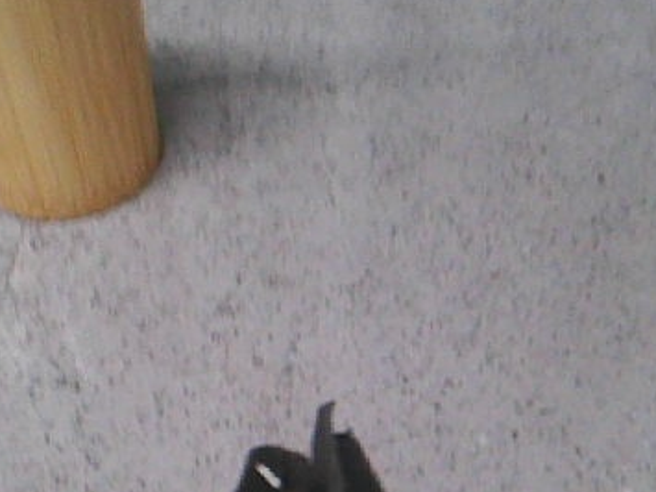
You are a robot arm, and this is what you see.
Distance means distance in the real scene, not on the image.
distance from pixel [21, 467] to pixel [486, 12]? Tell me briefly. Pixel [21, 467] and pixel [486, 12] sit about 0.308 m from each other.
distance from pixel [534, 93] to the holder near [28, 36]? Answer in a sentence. Pixel [534, 93] and the holder near [28, 36] sit about 0.230 m from each other.
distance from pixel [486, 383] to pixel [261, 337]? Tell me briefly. Pixel [486, 383] and pixel [261, 337] sit about 0.082 m from each other.
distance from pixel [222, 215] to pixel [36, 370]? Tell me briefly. Pixel [222, 215] and pixel [36, 370] sit about 0.097 m from each other.
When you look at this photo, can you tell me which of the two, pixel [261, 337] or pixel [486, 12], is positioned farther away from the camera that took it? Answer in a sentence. Of pixel [261, 337] and pixel [486, 12], the more distant from the viewpoint is pixel [486, 12].
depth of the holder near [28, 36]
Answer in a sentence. Seen from the camera, the holder near [28, 36] lies at a depth of 0.295 m.
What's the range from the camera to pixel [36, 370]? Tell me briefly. The photo places pixel [36, 370] at a depth of 0.321 m.
